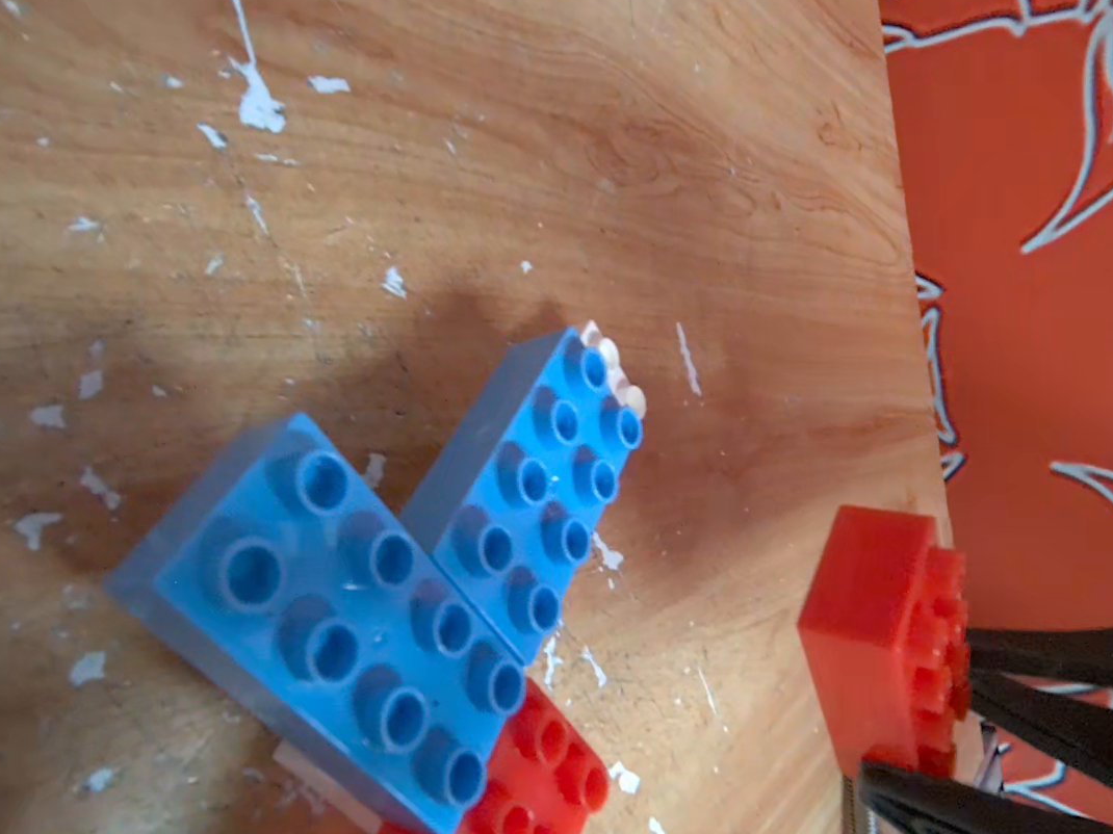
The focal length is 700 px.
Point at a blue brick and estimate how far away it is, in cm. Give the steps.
Location: (502, 512)
Edges: (455, 435), (594, 528)
Span in pixels = sqrt((594 - 455)**2 + (528 - 435)**2) = 167 px
True span ~ 3.3 cm
Depth = focal length * true span / span in pixels = 700 * 3.3 / 167 = 13.8 cm
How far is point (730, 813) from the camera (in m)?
0.255
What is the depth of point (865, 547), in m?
0.165
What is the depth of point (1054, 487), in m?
0.540
